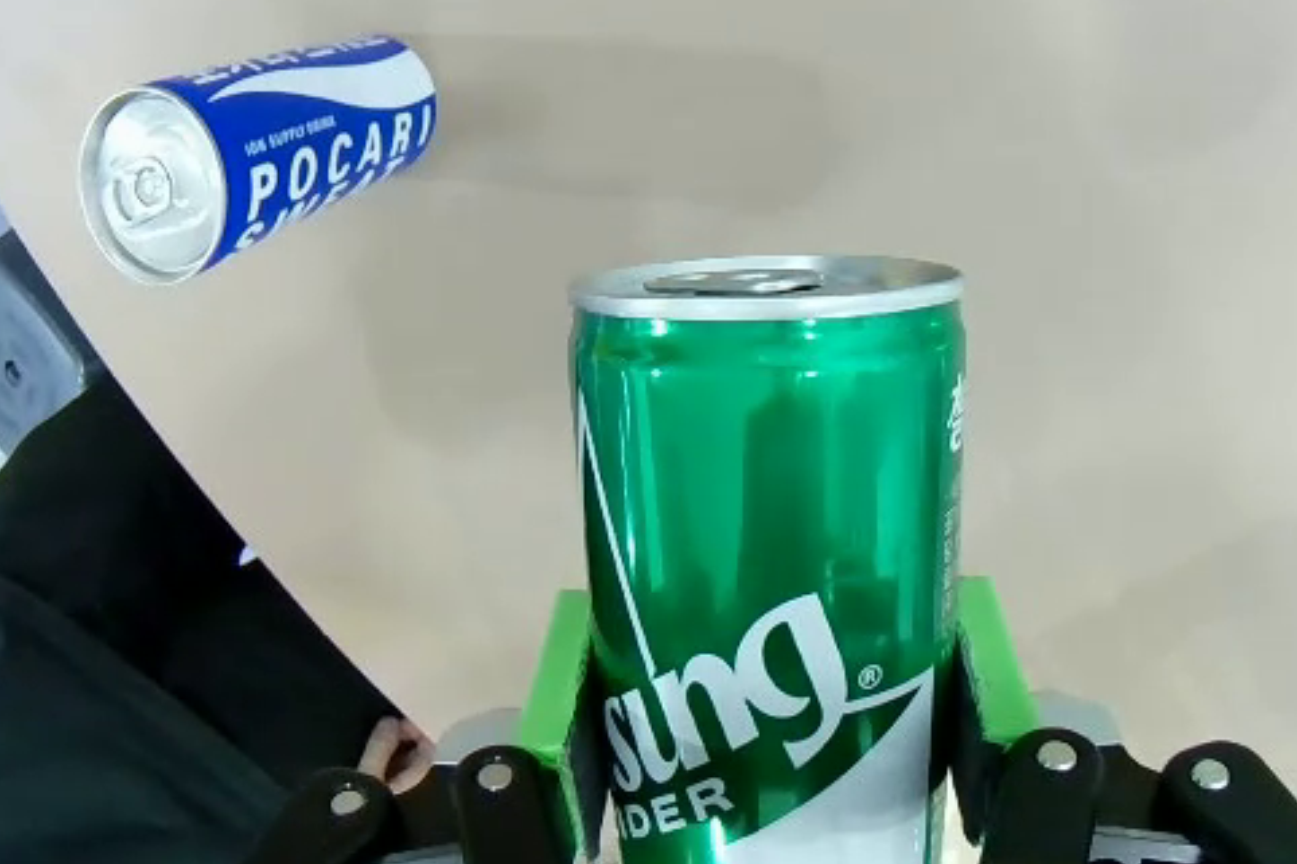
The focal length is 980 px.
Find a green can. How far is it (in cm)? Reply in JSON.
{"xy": [770, 402], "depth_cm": 10.6}
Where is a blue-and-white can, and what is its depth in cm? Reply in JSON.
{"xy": [221, 154], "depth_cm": 20.4}
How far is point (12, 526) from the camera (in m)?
0.500
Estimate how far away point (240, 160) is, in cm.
21.1
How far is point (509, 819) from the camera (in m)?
0.092
